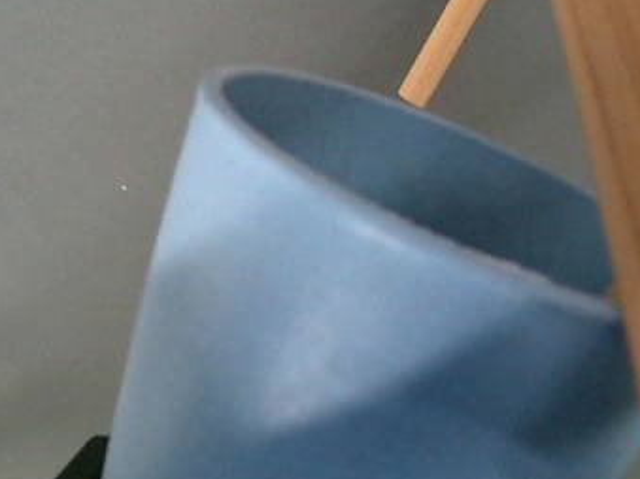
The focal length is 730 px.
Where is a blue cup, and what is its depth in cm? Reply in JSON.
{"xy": [378, 412], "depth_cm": 8.4}
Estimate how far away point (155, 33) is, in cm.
42.0
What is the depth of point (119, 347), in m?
0.612
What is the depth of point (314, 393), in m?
0.084
